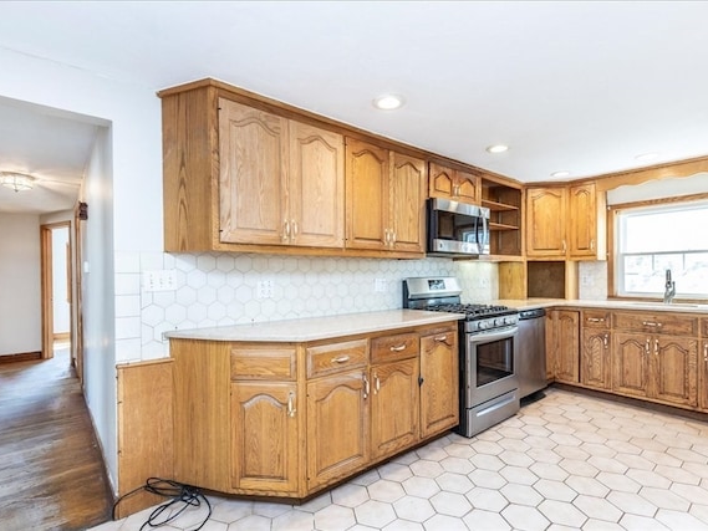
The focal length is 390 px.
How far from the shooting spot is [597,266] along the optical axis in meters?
4.17

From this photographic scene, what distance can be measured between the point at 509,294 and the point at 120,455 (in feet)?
12.5

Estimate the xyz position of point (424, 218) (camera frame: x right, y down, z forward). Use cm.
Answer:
(56, -37, 312)

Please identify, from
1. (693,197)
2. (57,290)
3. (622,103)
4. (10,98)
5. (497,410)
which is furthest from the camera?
(57,290)

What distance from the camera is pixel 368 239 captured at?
271cm

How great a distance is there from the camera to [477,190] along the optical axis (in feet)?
11.8

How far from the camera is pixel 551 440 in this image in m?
2.75

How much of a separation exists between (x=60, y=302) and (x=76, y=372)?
344 centimetres

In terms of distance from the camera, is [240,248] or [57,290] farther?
[57,290]

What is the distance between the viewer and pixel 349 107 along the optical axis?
229 centimetres

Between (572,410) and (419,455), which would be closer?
(419,455)

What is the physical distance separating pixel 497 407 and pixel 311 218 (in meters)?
2.04

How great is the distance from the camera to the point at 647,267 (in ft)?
12.7

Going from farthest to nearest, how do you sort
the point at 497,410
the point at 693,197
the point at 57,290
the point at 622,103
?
the point at 57,290
the point at 693,197
the point at 497,410
the point at 622,103

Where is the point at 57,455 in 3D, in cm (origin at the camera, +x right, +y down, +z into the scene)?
(-198, 127, 261)

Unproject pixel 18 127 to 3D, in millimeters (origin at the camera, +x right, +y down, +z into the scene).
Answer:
(-2104, -865, 2435)

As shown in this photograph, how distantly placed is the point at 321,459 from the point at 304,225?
129 cm

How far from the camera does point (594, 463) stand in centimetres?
243

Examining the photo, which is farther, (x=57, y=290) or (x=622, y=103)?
(x=57, y=290)

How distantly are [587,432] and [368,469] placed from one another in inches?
67.4

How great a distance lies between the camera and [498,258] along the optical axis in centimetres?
391

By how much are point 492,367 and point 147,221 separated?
2.58m

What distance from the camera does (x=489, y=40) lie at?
163cm
